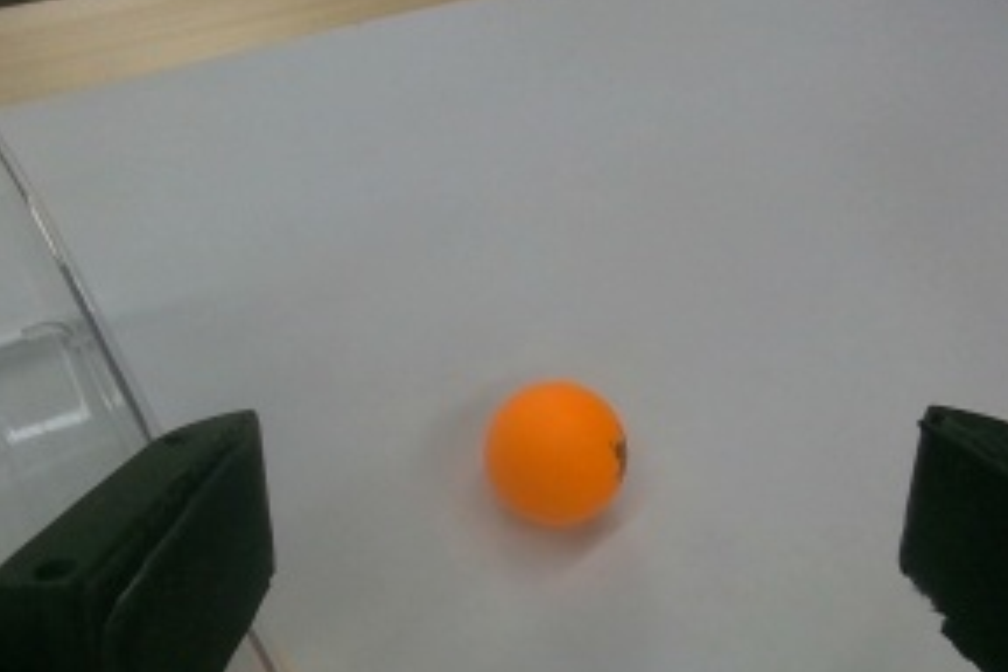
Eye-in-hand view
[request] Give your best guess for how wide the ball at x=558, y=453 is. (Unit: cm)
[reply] 3.7 cm.
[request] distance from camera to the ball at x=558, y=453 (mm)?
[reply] 198 mm.
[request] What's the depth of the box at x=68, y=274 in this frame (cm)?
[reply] 24.3 cm.
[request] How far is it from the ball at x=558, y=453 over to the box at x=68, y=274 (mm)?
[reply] 170 mm.
